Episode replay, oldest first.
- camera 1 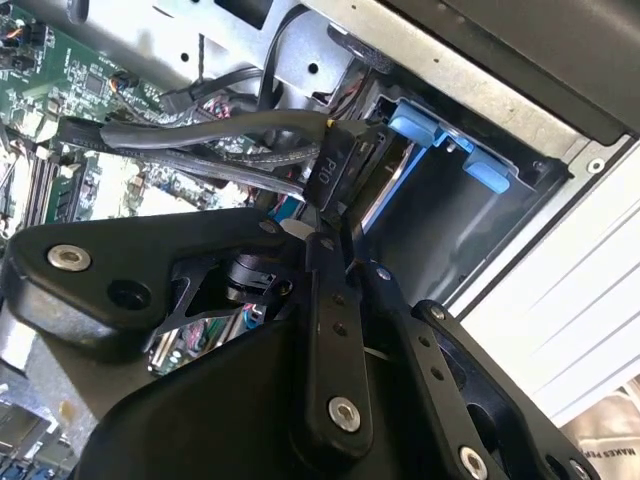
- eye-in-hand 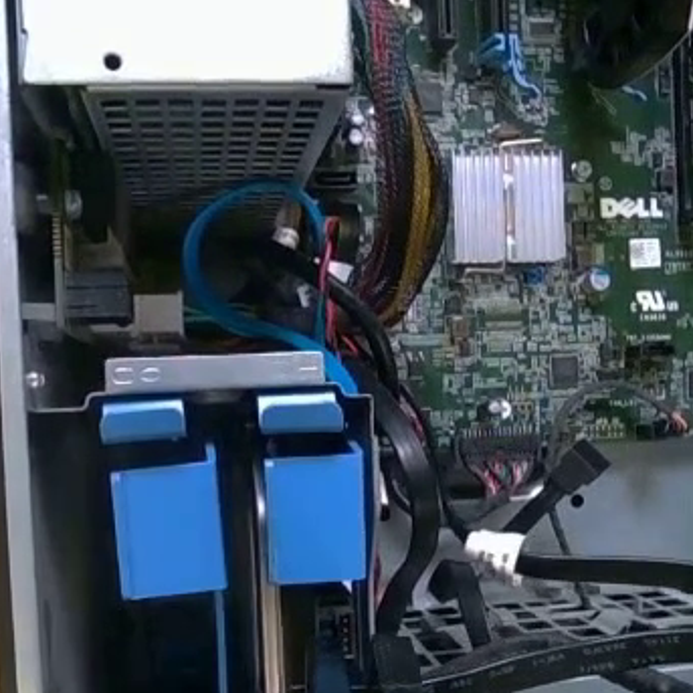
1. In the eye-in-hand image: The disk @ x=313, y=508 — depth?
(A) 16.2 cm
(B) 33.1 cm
(A) 16.2 cm
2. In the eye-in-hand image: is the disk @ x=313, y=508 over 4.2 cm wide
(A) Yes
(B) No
(B) No
